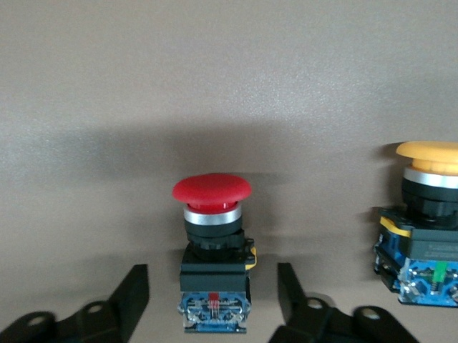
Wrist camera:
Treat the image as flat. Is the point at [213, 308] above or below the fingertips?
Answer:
Below
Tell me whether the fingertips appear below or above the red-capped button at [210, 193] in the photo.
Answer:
Below
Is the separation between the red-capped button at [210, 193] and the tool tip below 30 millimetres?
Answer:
No
